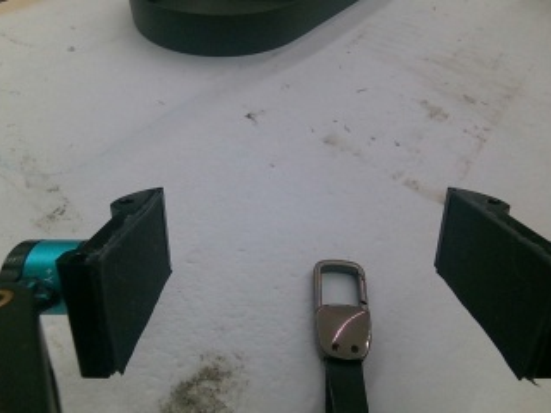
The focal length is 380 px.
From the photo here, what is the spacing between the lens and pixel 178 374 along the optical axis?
0.134m

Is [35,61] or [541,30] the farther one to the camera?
[541,30]

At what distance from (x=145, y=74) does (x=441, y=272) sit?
9.03 inches

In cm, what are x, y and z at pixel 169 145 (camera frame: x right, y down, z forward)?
(-6.0, -3.5, 21.0)

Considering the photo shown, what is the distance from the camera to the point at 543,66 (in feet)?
0.931

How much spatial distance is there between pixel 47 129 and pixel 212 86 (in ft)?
0.339

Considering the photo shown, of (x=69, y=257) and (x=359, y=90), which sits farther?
(x=359, y=90)

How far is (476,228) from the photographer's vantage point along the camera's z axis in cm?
9.1

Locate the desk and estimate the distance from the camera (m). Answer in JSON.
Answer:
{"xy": [267, 147], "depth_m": 0.213}

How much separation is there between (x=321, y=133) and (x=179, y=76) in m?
0.108

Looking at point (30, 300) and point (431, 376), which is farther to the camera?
point (431, 376)

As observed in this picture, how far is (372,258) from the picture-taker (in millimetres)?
169

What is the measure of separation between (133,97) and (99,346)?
20.1 centimetres

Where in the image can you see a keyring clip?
[341,314]

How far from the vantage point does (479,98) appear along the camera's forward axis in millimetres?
252

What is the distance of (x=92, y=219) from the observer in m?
0.176

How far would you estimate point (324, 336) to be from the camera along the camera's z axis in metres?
0.137

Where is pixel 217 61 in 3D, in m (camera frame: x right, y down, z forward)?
(-0.042, -0.105, 0.269)

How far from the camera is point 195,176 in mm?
196
